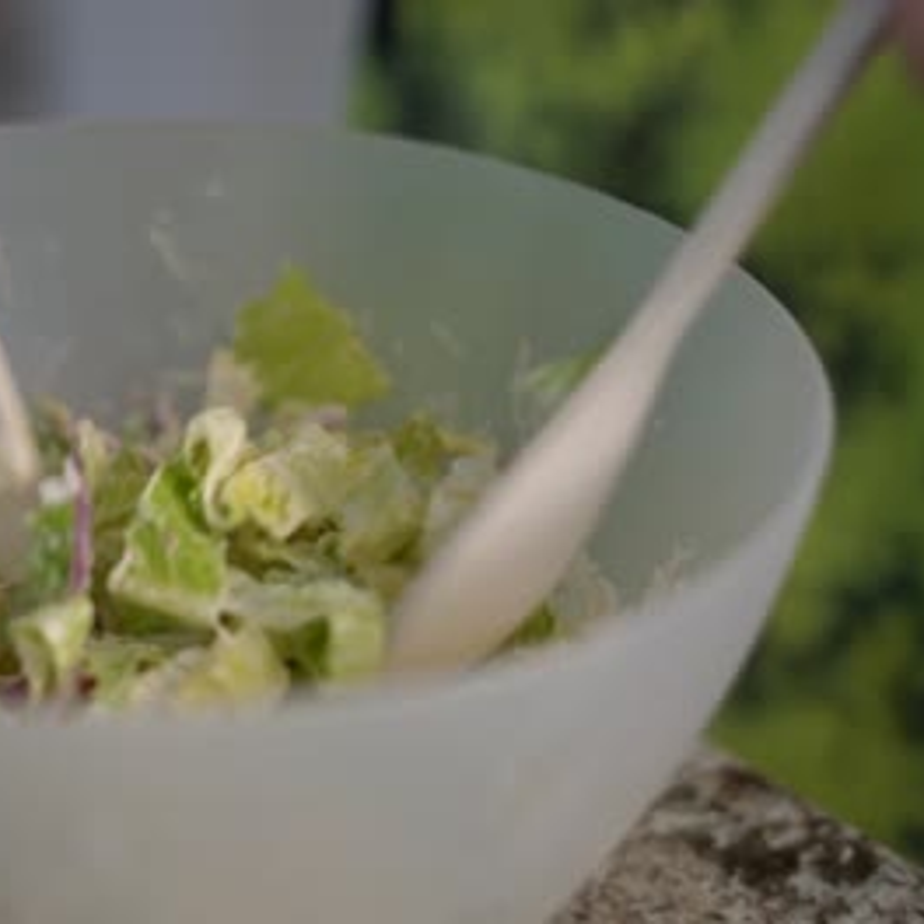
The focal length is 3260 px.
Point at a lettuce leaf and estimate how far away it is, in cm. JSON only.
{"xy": [169, 554], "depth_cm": 71.2}
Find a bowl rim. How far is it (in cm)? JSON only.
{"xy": [313, 708], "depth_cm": 57.7}
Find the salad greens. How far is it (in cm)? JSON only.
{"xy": [155, 544], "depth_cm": 71.3}
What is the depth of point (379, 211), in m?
0.803
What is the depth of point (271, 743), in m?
0.577
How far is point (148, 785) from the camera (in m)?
0.582
